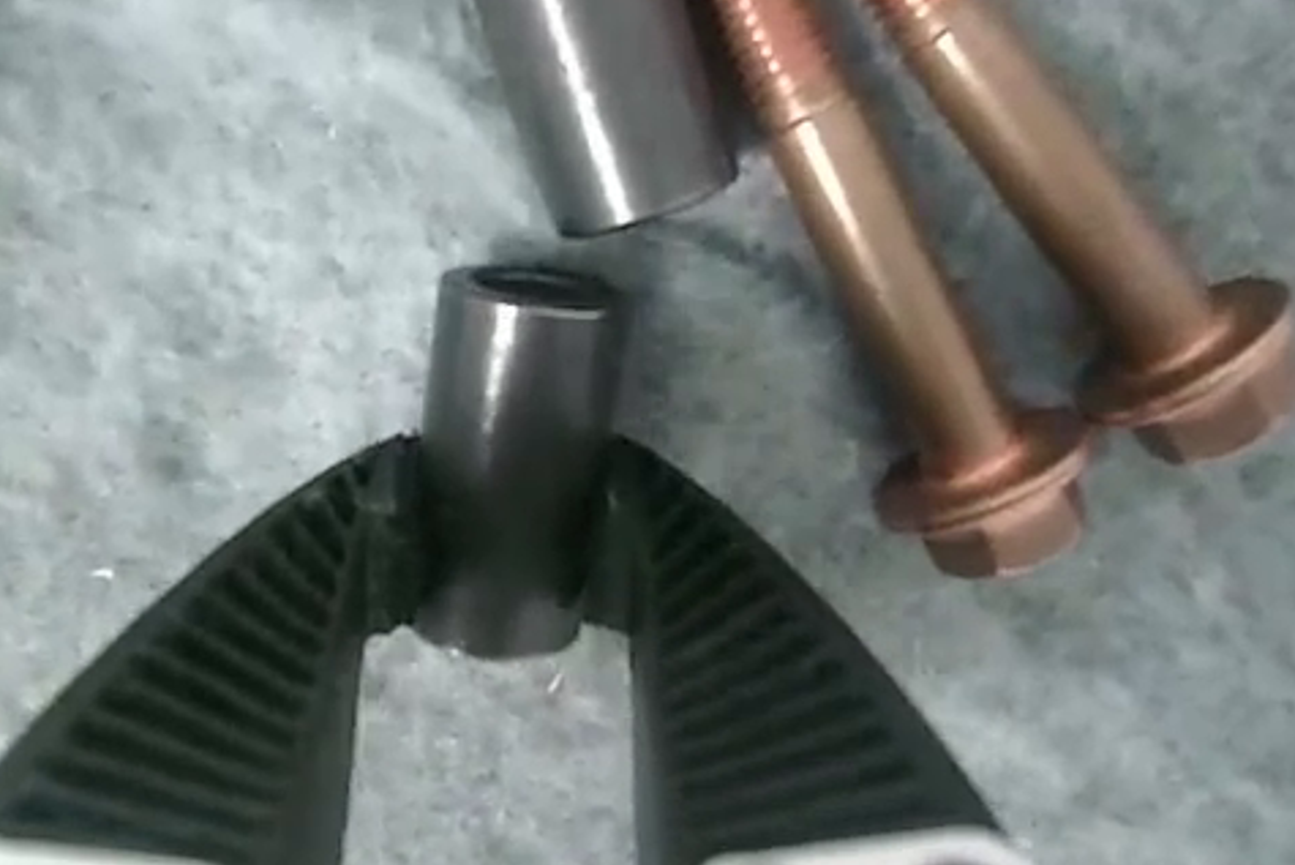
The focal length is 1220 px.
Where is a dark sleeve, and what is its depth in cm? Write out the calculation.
Pixel: (522, 405)
Edge pixels: (487, 655), (538, 266)
Apparent size = √((538 − 487)² + (655 − 266)²) = 392 px
True size ≈ 3.8 cm
Depth = focal length × true size ÷ apparent size = 1220 × 3.8 ÷ 392 = 11.8 cm
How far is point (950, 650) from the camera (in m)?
0.128
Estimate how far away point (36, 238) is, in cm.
12.4
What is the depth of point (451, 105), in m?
0.119
